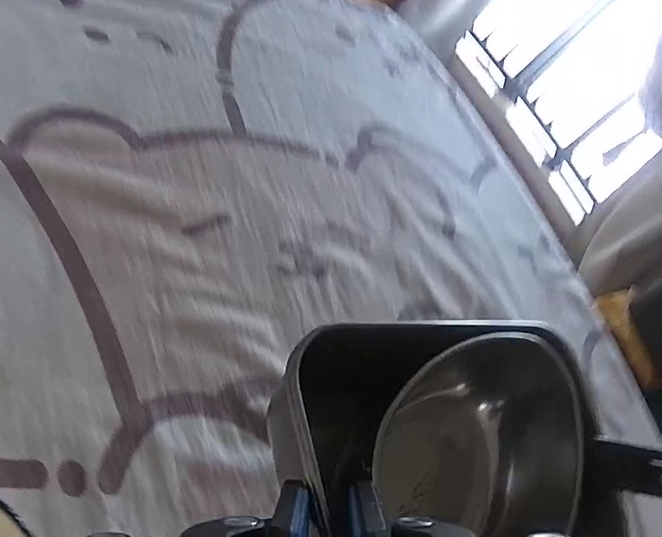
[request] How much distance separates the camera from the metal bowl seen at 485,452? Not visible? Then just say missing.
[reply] Approx. 211 millimetres.
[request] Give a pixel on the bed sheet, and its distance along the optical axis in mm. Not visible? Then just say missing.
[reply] 186,215, 332 millimetres
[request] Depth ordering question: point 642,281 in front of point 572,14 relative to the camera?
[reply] Yes.
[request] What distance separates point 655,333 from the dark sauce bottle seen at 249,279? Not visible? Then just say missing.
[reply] missing
